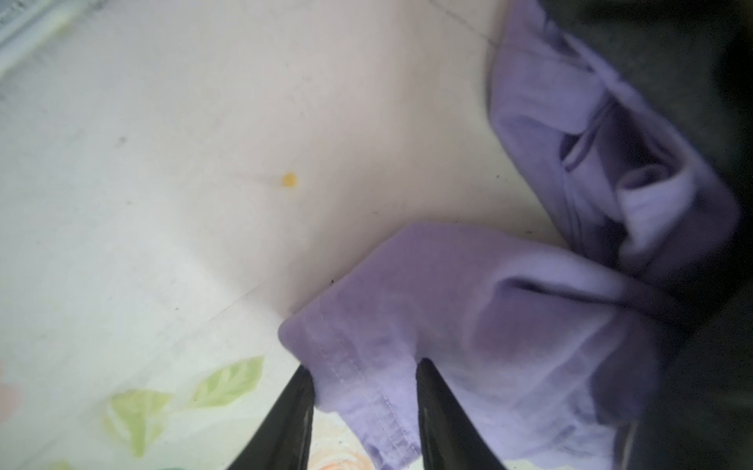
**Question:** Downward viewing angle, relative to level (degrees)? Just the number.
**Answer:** 65

